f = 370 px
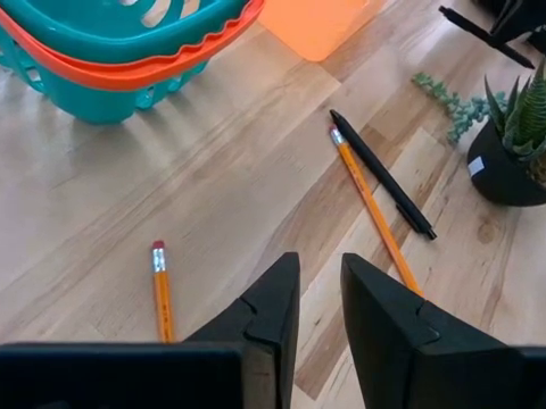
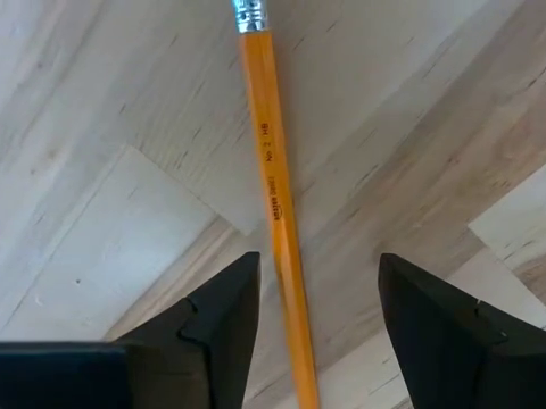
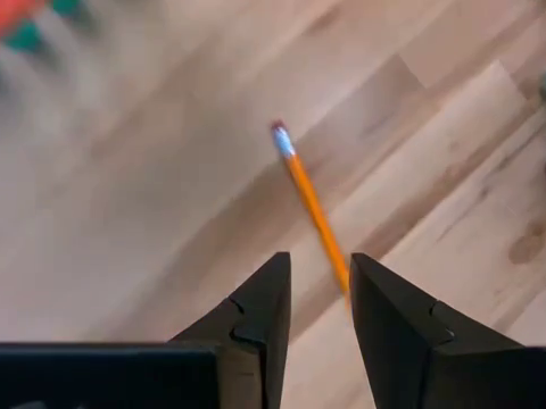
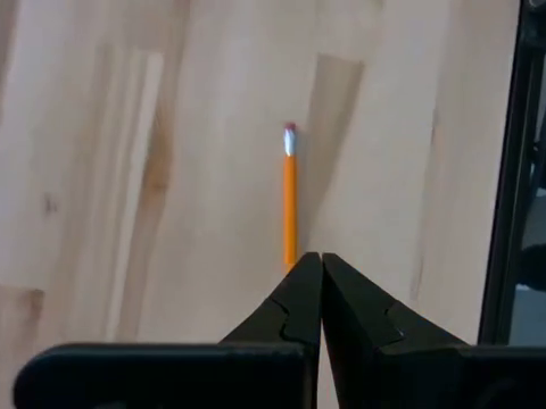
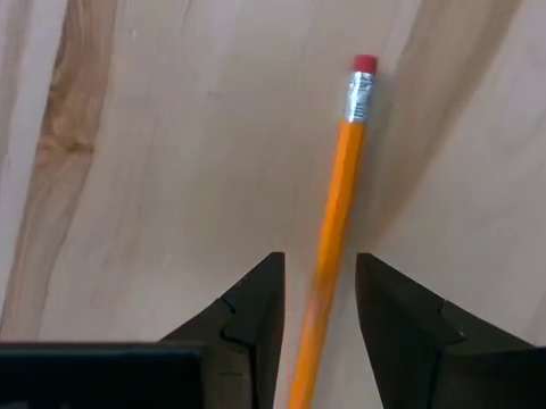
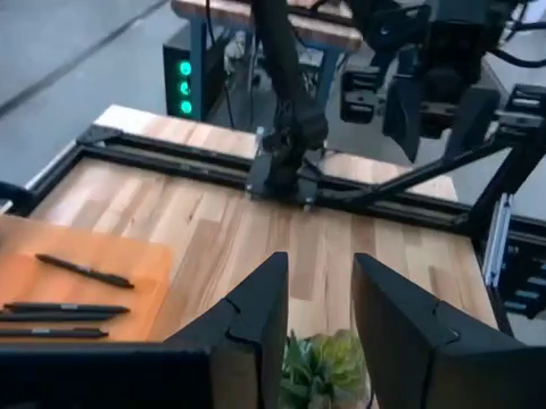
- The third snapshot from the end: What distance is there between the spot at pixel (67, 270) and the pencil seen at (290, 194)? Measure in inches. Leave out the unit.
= 5.8
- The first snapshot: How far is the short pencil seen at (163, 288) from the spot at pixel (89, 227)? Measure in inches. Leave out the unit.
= 2.4
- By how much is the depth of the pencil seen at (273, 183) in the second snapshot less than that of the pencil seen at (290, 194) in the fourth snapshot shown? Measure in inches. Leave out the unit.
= 5.2
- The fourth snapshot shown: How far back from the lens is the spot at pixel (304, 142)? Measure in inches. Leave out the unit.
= 9.5
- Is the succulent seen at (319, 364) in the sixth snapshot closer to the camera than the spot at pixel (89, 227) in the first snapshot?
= No
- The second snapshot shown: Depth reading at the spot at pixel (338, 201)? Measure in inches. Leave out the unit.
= 4.2
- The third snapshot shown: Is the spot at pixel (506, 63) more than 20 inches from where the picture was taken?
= No
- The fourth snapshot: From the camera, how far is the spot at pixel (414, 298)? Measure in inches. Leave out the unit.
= 9.6
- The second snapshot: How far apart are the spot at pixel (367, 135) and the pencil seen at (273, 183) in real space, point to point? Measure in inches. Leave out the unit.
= 1.1
